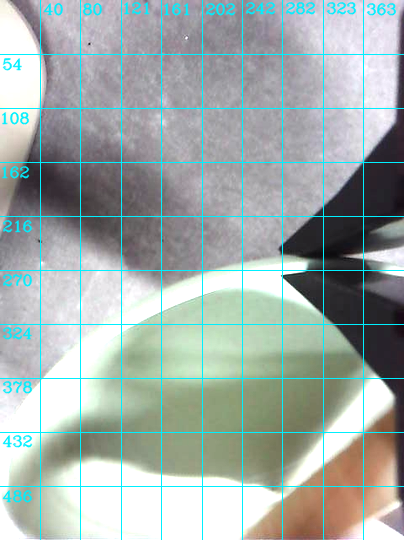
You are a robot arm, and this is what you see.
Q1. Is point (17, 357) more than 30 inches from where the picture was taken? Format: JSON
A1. {"value": false}

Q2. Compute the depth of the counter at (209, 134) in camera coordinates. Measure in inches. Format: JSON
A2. {"value_in": 9.9}

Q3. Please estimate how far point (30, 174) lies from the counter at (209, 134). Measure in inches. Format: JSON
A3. {"value_in": 5.4}

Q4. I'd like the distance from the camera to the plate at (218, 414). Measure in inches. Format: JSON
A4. {"value_in": 6.1}

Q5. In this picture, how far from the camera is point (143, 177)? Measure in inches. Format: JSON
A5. {"value_in": 10.6}

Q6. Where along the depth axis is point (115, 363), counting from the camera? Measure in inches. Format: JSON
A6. {"value_in": 5.1}

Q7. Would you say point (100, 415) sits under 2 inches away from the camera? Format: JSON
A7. {"value": false}

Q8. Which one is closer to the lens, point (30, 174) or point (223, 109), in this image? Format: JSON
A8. {"value": "point (223, 109)"}

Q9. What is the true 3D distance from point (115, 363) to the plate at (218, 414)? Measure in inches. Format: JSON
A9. {"value_in": 2.0}

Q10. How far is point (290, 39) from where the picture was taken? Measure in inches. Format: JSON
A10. {"value_in": 8.7}

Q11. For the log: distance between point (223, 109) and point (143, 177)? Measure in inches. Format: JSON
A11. {"value_in": 2.8}

